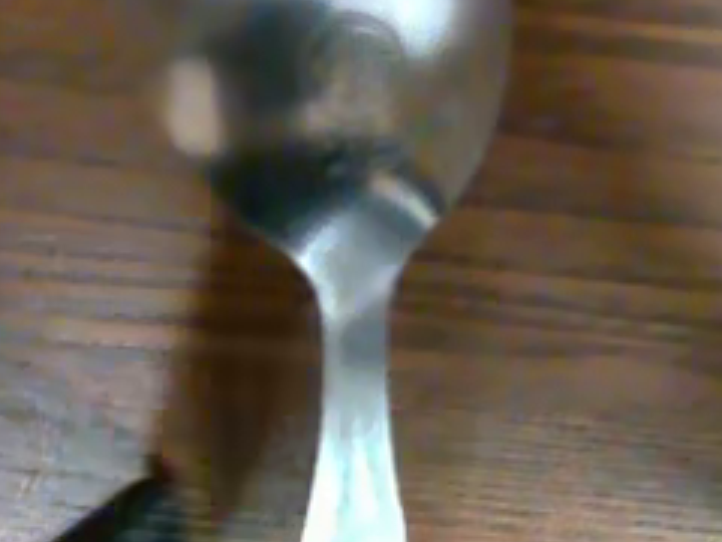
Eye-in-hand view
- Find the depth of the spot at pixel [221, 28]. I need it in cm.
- roughly 6.7 centimetres
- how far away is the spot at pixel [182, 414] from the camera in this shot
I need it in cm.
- roughly 9.8 centimetres
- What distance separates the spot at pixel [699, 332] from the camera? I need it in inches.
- roughly 3.4 inches
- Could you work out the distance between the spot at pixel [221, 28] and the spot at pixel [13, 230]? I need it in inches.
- roughly 1.3 inches
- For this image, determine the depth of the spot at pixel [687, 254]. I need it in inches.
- roughly 3.3 inches
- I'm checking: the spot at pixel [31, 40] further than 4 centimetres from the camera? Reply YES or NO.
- YES
